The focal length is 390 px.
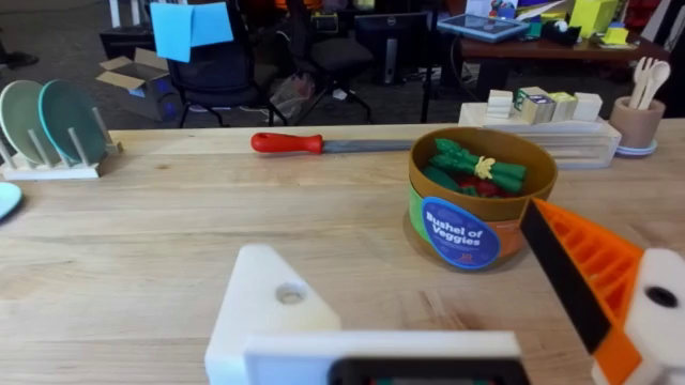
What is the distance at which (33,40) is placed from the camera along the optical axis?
4.798 m

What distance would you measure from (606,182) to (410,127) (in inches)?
11.36

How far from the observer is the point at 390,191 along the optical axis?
1.659 ft

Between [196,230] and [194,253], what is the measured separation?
4.0cm

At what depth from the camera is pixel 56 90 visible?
516mm

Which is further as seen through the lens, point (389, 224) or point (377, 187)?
point (377, 187)

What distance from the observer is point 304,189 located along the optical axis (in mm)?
514

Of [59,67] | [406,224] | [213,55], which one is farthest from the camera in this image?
[59,67]

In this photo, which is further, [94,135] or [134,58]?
[134,58]

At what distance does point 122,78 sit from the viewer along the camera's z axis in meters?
2.703

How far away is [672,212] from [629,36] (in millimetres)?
1315

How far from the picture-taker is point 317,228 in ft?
1.479

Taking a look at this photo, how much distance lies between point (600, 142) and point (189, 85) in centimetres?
182.6

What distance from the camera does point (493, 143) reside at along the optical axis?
430 mm

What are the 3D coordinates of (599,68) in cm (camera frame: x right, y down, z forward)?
(185.8, -91.1, 277.7)

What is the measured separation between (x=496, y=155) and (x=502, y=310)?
0.172 metres

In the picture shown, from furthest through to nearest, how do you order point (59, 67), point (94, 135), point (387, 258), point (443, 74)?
point (59, 67), point (443, 74), point (94, 135), point (387, 258)

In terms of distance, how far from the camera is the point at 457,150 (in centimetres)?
40.9

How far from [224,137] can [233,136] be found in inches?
0.61

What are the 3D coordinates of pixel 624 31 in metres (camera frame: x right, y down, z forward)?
(0.997, -0.577, 1.361)

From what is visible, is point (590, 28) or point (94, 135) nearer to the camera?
point (94, 135)

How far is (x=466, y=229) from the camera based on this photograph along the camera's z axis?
0.351m

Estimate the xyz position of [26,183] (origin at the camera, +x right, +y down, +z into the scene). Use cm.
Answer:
(-43.6, -1.8, 54.1)
